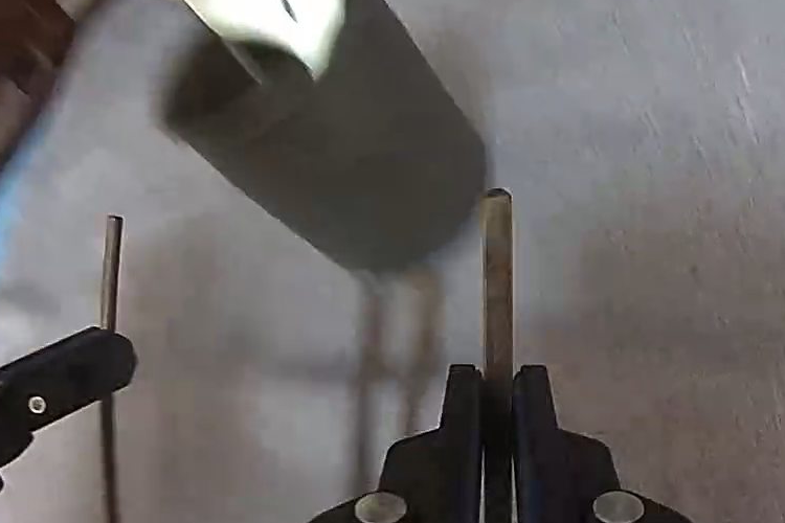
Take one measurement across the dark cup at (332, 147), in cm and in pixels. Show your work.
Physical size ≈ 8.6 cm
Opposite edges: (267, 48), (411, 265)
Size in the image = √((411 - 267)² + (265 - 48)²) = 260 px
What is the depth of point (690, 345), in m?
0.178
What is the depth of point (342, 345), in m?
0.227
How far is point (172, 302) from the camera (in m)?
0.277
